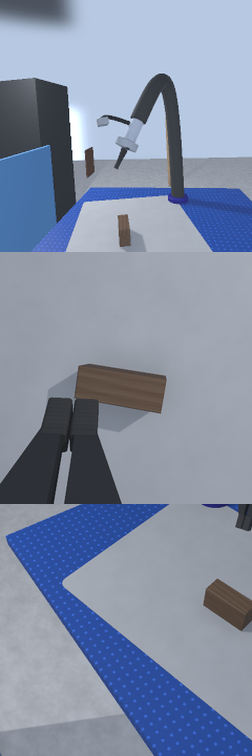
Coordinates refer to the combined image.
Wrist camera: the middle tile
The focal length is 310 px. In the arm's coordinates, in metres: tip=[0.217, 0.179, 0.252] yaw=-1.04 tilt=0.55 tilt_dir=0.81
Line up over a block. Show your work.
Block: pixel (121, 387)
Spot straight below the gripper: (120, 375)
Offset right in the picture ≈ 0.001 m
Offset up in the picture ≈ -0.011 m
Picture right, in the arm's axes = (cos(yaw), sin(yaw)) = (cos(-1.04), sin(-1.04)) = (0.506, -0.862)
Picture up, in the arm's axes = (-sin(yaw), cos(yaw)) = (0.862, 0.506)
Move = offset right * picture right + offset up * picture up = 0.001 * (0.506, -0.862) + (-0.011) * (0.862, 0.506) = (-0.009, -0.006) m
Target = tip + move = (0.217, 0.179) + (-0.009, -0.006) = (0.208, 0.173) m
Distance to move = sqrt((-0.009)^2 + (-0.006)^2) = 0.011 m
Already lined up (within 0.02 m)? 0.011 < 0.02, so yes
